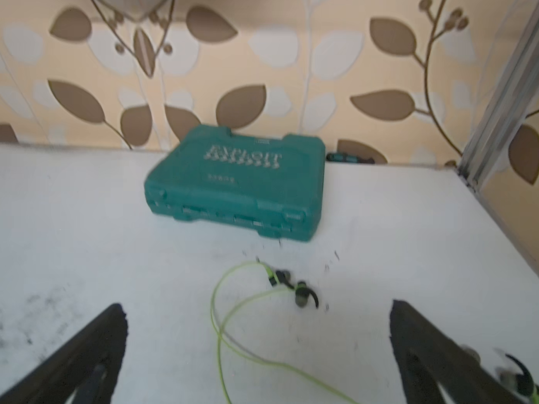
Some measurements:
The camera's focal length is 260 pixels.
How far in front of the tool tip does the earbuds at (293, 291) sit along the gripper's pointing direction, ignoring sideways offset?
14.0 centimetres in the pointing direction.
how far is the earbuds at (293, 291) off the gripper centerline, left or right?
Probably 4.3 centimetres to the right.
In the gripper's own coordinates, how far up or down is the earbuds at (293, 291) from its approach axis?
Move the gripper 15.2 centimetres down.
